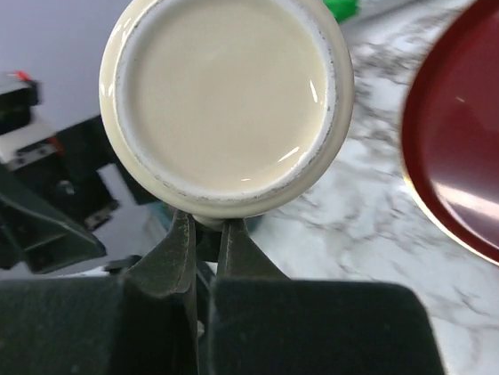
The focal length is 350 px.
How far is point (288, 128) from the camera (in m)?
0.113
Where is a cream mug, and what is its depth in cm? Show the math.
Position in the image: (228, 75)
Edges: (107, 136), (344, 41)
Size in pixels = √((344 - 107)² + (136 - 41)²) = 255 px
Real size ≈ 8.1 cm
Distance = focal length × real size / size in pixels = 350 × 8.1 / 255 = 11.1 cm
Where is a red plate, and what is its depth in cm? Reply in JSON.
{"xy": [456, 115], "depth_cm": 35.4}
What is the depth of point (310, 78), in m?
0.111
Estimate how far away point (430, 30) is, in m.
0.415
